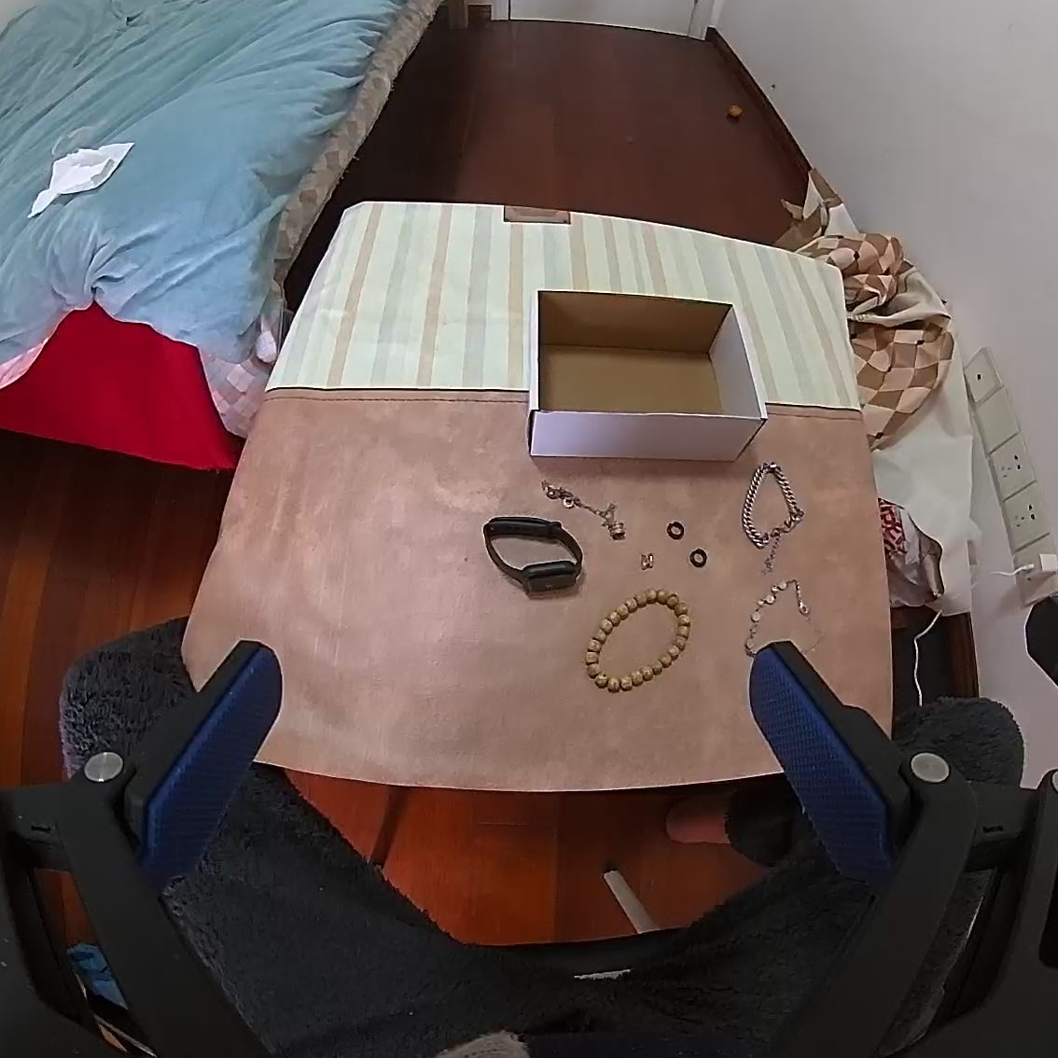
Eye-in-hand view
**What's the range from the camera to the dark watch at (546, 576)? A rough figure will do. Answer in a sentence.**
Along the camera's viewing axis, the dark watch at (546, 576) is 16 inches out.

**Before I do anything, I need to know how wide the dark watch at (546, 576) is. A rough figure will do. Answer in a sentence.**
The true width of the dark watch at (546, 576) is 3 inches.

**Find which of the white cardboard box at (634, 378) and the blue blanket at (219, 48) lies farther from the camera. Answer in a sentence.**
For the white cardboard box at (634, 378) versus the blue blanket at (219, 48), the deeper object is the blue blanket.

**From this vantage point, how far off is the striped cloth at (422, 293)? A rough figure will do. Answer in a sentence.**
In this image, the depth of the striped cloth at (422, 293) is roughly 21 inches.

